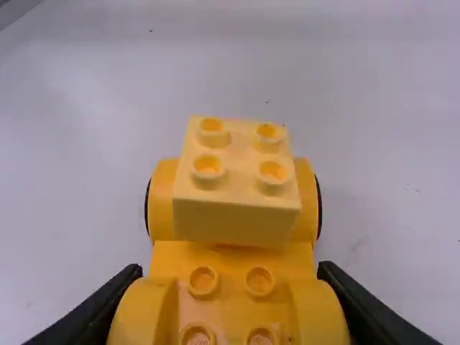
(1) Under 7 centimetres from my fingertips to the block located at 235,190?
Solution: yes
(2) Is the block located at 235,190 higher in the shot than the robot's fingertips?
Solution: yes
